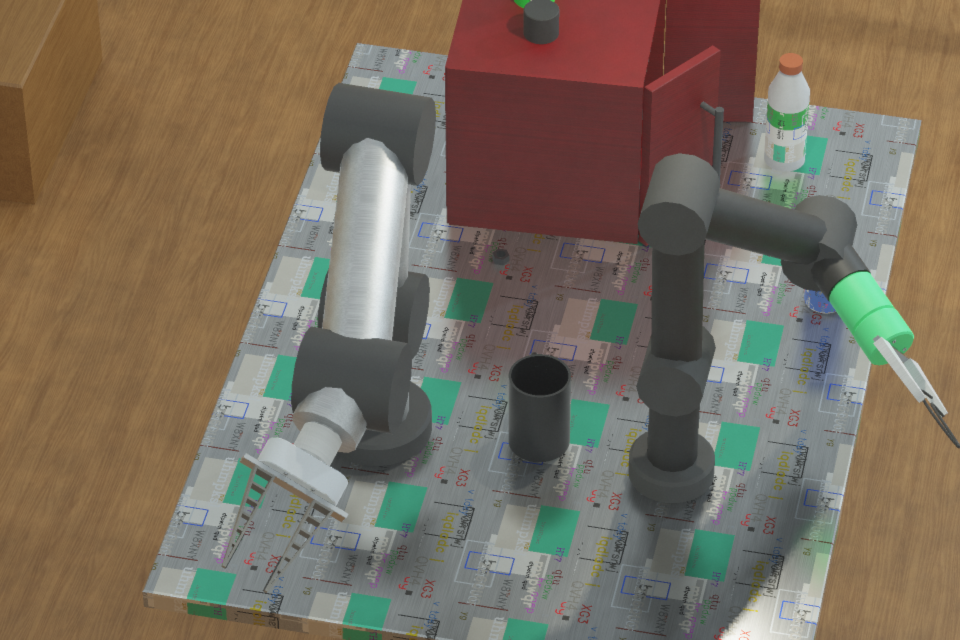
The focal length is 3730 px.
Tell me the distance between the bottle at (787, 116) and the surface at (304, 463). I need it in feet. 3.5
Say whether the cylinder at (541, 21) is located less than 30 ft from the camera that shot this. Yes.
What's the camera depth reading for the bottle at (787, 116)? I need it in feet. 15.9
